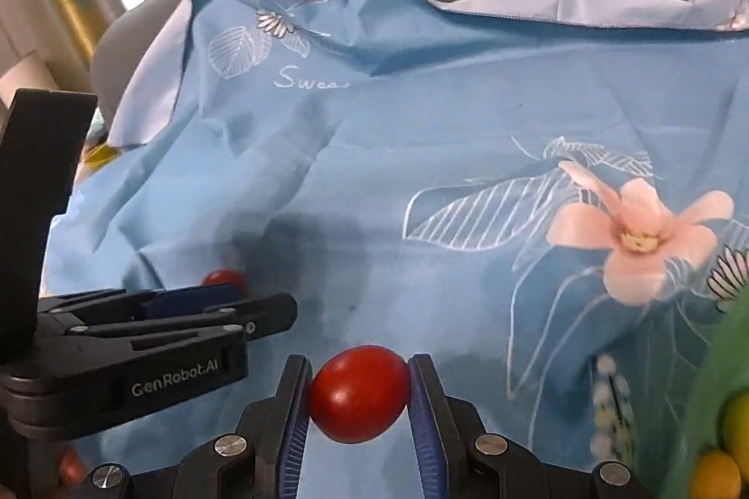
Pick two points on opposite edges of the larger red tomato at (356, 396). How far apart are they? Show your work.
True span ≈ 3.0 cm
Endpoints: (321, 431), (398, 355)
Span in pixels = √((398 − 321)² + (431 − 355)²) = 108 px
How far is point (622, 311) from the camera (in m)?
0.124
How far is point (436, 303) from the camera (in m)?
0.194
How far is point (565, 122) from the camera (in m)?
0.250
